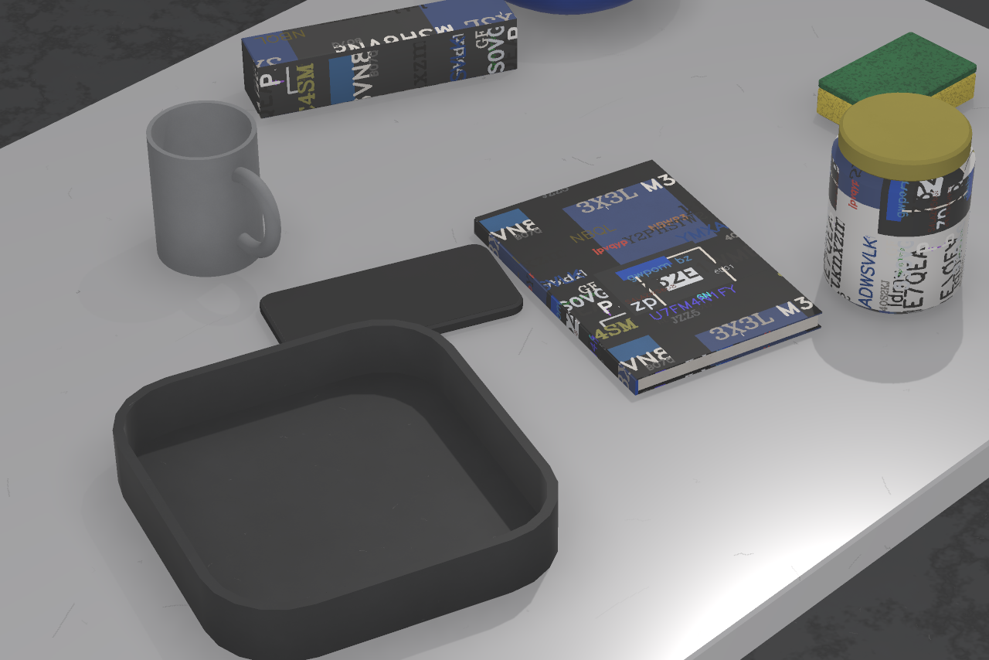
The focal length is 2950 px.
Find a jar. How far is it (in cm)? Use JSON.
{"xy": [898, 202], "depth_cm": 175.2}
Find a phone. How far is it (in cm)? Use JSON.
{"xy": [399, 295], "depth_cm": 181.3}
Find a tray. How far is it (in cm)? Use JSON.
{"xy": [334, 489], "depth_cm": 167.3}
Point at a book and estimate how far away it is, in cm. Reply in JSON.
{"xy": [646, 276], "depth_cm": 182.1}
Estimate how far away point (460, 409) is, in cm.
172.4
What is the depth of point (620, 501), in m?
1.67
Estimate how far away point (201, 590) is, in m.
1.56
